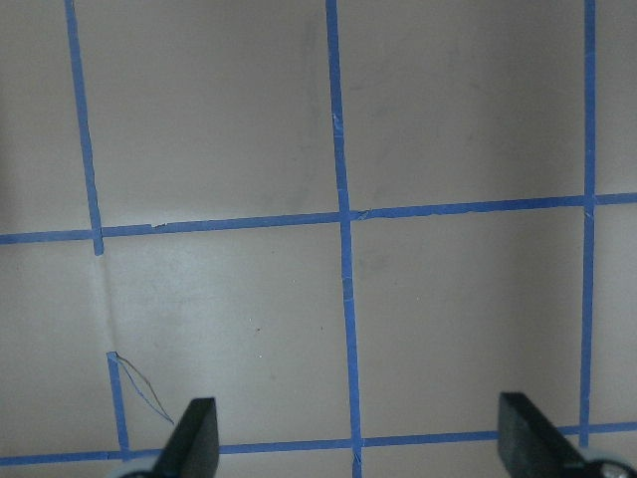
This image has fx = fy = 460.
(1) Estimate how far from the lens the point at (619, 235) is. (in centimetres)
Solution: 46 centimetres
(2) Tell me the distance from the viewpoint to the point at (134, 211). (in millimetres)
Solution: 457 millimetres
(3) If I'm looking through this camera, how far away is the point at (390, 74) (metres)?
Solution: 0.44 metres
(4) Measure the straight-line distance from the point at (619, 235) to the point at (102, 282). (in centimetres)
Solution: 52 centimetres
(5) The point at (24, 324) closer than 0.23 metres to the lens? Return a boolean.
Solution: false
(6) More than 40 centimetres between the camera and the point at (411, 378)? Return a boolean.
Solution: true
